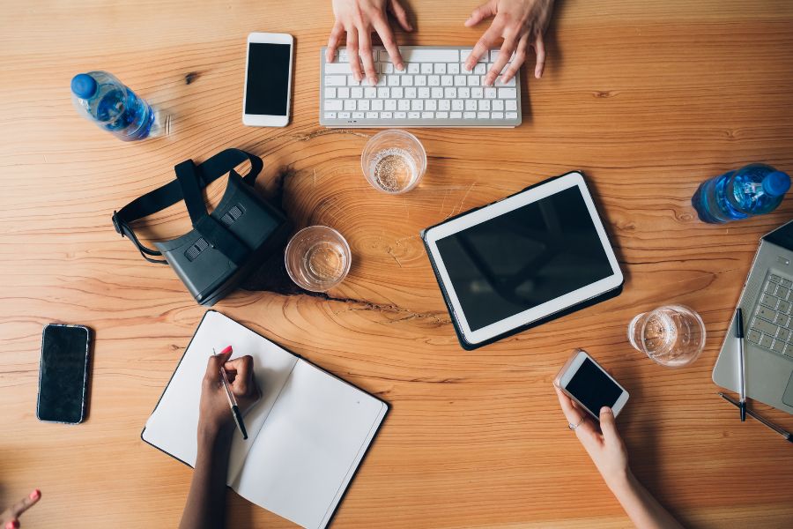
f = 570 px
<question>Length of the straight line joining the tablet located at (522, 260) and pixel (690, 375)? No need to be exact. Tell me briefly.</question>
<answer>Close to 29 centimeters.</answer>
<question>Depth to the white keyboard located at (417, 92), please. No need to be exact. Tell me briefly.</question>
<answer>Around 80 centimeters.</answer>
<question>Tell me how far into the scene the tablet sits, measured from the camera. No need to be exact. Tell me briefly.</question>
<answer>78 centimeters.</answer>
